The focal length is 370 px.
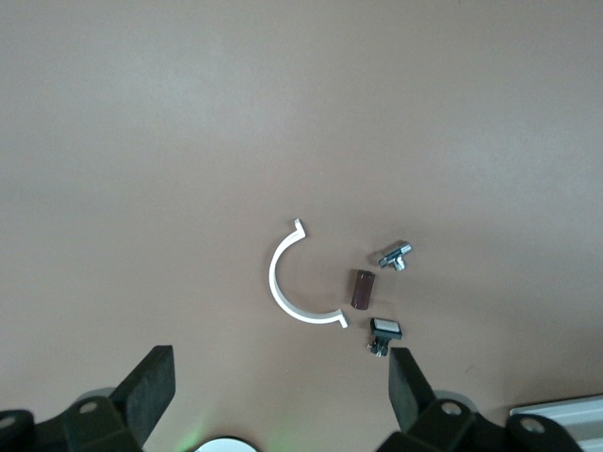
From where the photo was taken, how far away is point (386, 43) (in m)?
0.54

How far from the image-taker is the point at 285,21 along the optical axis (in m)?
0.54

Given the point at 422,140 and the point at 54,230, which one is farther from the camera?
the point at 54,230

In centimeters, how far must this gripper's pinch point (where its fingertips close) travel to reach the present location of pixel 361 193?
45.6

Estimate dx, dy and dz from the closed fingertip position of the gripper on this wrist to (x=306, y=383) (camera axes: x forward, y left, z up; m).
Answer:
(0.503, -0.014, -0.220)

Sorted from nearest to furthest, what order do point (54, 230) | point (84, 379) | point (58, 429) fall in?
point (58, 429)
point (54, 230)
point (84, 379)

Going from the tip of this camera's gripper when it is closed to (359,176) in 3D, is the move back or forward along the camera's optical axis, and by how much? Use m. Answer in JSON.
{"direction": "forward", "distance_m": 0.422}

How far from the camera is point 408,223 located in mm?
601

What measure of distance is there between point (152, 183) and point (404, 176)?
1.343 feet

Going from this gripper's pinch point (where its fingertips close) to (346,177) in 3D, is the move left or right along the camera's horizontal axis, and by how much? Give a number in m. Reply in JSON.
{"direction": "right", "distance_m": 0.077}

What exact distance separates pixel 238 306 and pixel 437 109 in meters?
0.46

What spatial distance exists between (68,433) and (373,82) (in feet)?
1.85

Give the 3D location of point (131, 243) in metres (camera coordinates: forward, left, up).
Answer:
(0.616, 0.293, -0.023)

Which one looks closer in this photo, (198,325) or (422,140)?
(422,140)

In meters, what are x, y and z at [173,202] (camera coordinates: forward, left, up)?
(0.600, 0.215, 0.045)

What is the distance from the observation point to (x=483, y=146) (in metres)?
0.57

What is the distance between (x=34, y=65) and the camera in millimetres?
558

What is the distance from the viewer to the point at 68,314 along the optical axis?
64.6 centimetres

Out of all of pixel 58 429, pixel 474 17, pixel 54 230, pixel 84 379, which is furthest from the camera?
pixel 84 379

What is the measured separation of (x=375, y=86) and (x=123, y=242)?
1.586ft

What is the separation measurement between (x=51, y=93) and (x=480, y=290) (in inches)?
30.32

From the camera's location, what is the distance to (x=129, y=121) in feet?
1.88

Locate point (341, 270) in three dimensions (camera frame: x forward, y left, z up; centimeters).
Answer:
(62.0, -6.3, -6.9)

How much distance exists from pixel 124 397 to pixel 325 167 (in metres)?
0.50

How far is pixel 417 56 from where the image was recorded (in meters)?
0.55

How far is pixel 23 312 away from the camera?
64.6 centimetres

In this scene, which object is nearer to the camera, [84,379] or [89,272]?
[89,272]
